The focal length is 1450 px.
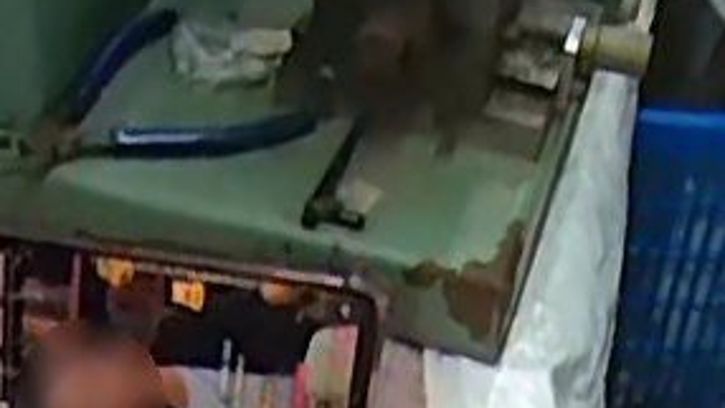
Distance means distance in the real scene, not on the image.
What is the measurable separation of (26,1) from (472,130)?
17.5 centimetres

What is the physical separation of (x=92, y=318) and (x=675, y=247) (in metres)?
1.02

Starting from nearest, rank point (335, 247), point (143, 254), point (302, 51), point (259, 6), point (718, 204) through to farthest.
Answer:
1. point (143, 254)
2. point (335, 247)
3. point (302, 51)
4. point (259, 6)
5. point (718, 204)

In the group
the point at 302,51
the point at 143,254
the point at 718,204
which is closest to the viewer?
the point at 143,254

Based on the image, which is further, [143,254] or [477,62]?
[477,62]

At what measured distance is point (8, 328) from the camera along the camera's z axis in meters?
0.48

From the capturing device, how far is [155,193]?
0.55 m

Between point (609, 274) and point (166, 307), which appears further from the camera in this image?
point (609, 274)

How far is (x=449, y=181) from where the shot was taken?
56.2 centimetres

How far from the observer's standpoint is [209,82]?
60.6cm

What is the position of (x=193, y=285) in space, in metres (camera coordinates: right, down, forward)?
(-0.054, 0.026, 0.464)

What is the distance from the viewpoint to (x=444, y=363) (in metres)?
0.54

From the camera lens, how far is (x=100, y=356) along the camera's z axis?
478 mm

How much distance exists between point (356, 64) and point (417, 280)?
0.291 feet

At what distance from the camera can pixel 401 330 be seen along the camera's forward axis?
0.55 m

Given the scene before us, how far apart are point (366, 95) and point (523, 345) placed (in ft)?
0.38

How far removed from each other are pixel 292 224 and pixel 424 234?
49 mm

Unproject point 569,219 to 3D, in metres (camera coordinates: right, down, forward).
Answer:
(0.087, 0.006, 0.612)

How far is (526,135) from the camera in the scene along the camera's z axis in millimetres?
575

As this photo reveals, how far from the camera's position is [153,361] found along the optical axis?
1.561ft

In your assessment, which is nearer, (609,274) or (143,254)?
(143,254)

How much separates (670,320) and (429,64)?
1.02 metres

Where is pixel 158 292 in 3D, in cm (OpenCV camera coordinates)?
(-6.6, 2.9, 46.5)
